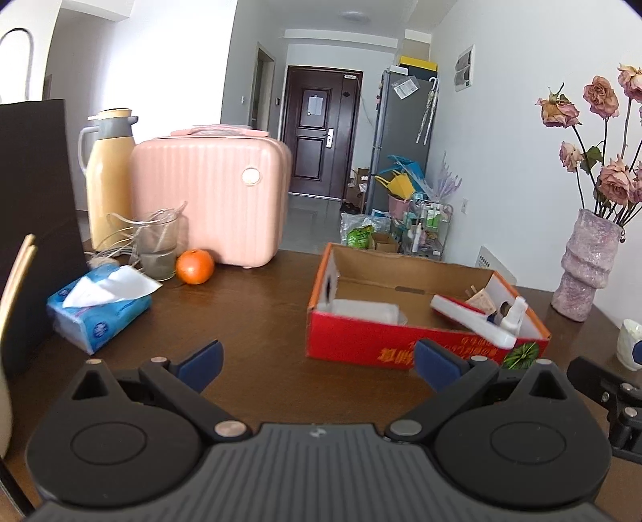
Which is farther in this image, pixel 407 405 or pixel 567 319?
pixel 567 319

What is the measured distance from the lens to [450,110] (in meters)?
2.090

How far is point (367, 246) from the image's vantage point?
253.9cm

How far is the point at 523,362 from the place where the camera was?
32.3 cm

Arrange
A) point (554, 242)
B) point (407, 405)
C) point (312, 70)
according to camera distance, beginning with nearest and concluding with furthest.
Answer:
point (407, 405) → point (554, 242) → point (312, 70)

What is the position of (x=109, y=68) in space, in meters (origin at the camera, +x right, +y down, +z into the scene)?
(-2.319, -2.193, 2.133)

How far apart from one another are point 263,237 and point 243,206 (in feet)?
0.212

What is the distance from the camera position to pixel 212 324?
39.2cm

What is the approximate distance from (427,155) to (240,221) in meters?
2.787

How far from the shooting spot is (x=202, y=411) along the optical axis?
0.063 m

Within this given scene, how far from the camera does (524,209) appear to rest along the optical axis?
1.074 metres

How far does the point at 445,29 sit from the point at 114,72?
3.497 m

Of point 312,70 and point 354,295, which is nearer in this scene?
point 354,295

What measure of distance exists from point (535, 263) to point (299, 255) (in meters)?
0.952

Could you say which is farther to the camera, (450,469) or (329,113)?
(329,113)

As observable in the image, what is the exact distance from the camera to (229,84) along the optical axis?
236.3 centimetres

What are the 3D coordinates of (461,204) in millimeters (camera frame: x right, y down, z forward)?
(949, -425, 1820)

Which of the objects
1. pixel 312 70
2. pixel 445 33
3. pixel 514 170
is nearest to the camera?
pixel 514 170

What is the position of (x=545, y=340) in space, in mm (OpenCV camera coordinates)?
(300, 96, 306)

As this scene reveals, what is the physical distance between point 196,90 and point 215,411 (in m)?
2.970

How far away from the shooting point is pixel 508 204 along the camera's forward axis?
1.216 m

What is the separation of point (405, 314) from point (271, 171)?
12.55 inches

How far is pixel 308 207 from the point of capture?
411.5cm
